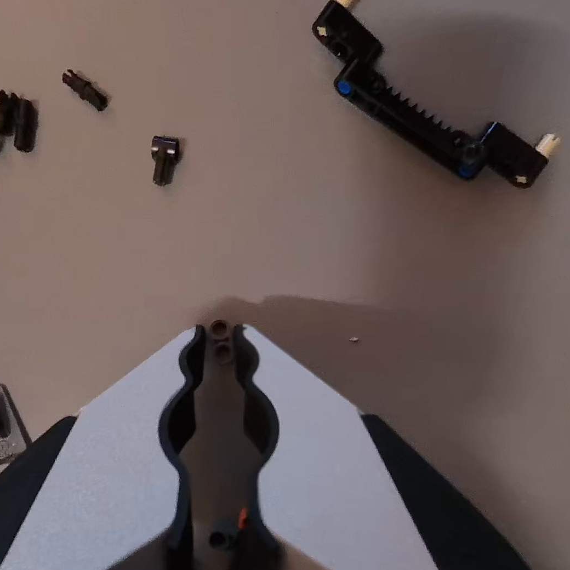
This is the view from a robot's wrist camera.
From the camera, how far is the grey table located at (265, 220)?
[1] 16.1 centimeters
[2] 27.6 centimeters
[1] 16.1 centimeters
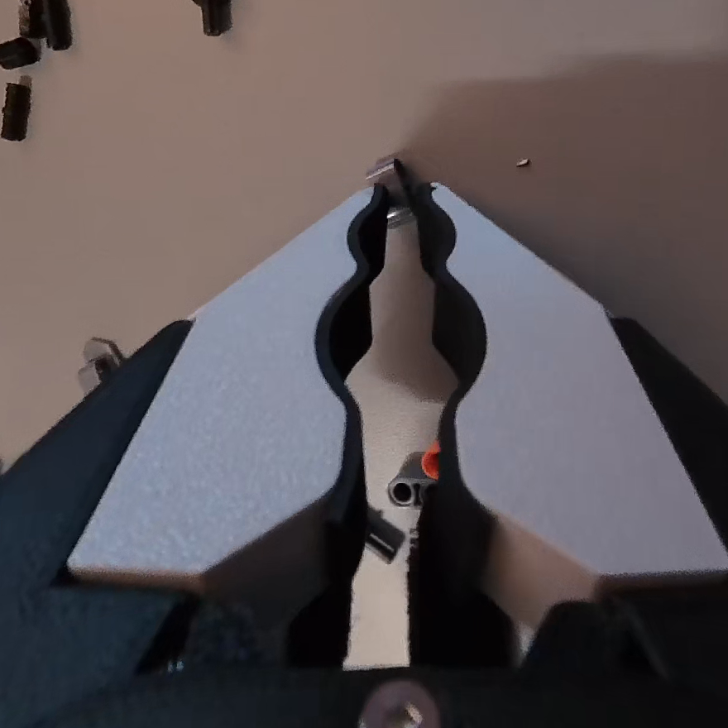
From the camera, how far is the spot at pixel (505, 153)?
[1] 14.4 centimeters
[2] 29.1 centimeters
[1] 14.4 centimeters
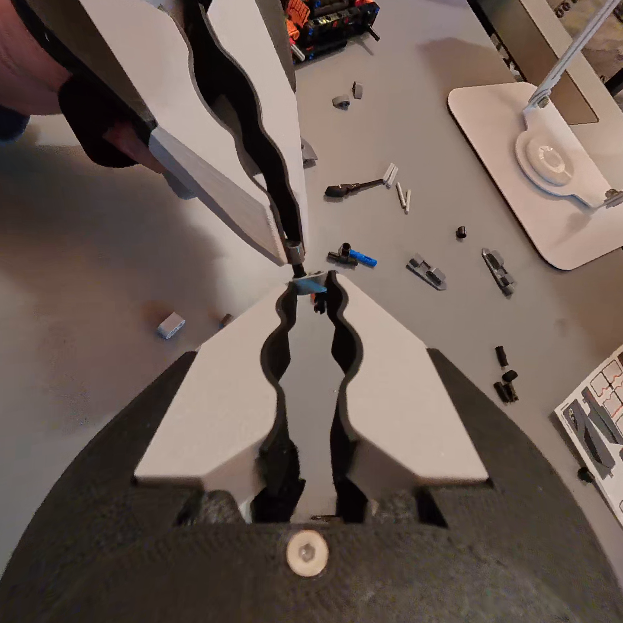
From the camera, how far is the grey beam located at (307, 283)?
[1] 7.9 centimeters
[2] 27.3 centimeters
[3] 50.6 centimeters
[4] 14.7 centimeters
[4] 14.7 centimeters
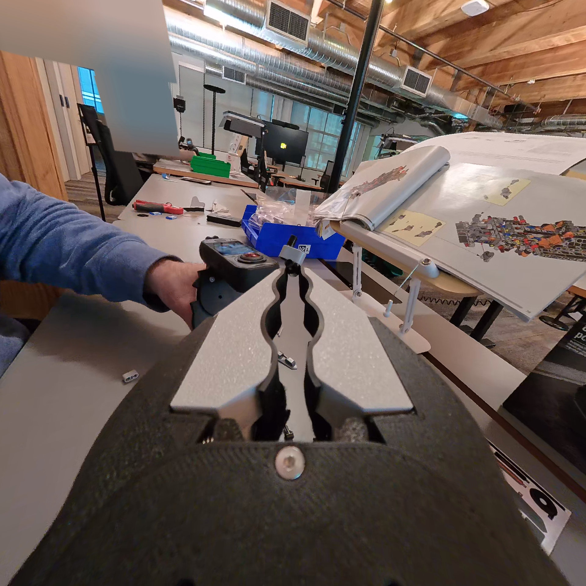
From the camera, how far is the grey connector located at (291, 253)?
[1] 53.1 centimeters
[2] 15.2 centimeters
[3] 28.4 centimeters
[2] 15.2 centimeters
